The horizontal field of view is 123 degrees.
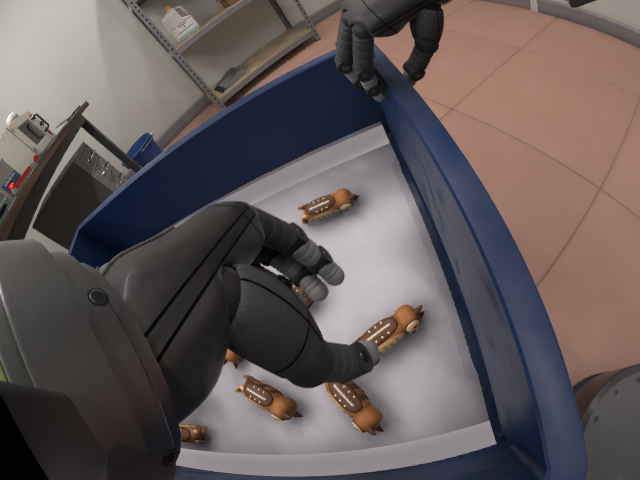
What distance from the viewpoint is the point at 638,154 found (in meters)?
0.538

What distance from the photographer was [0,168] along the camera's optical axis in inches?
22.22

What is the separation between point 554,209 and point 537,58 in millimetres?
827

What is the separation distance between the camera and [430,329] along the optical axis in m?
0.237

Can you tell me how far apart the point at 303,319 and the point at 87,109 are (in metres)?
2.447

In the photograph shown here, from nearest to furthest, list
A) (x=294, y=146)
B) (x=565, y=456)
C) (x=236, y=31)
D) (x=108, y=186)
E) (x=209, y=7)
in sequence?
(x=565, y=456)
(x=294, y=146)
(x=108, y=186)
(x=209, y=7)
(x=236, y=31)

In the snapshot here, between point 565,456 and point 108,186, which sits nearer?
point 565,456

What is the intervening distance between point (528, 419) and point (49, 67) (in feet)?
8.491

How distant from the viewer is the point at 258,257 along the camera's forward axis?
0.486ft

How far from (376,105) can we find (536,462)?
36.4 centimetres

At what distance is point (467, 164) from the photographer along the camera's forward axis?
14.4cm

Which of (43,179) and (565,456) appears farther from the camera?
(43,179)

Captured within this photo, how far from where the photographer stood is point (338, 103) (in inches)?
12.91

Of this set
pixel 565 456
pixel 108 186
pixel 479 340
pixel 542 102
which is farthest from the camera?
pixel 108 186

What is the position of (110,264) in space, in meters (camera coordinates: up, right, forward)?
(-0.006, -0.049, 0.058)

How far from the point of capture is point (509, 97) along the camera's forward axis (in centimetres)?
87.5

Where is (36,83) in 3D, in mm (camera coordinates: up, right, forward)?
(1094, -1982, 1204)

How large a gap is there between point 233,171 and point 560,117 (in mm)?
1064

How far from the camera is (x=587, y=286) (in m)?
0.513

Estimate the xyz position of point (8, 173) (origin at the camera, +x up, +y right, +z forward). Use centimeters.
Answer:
(22.5, -105.4, 59.8)

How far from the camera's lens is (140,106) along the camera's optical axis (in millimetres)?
1805

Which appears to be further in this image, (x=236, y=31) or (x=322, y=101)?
(x=236, y=31)

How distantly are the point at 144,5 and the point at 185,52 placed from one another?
50.7 cm
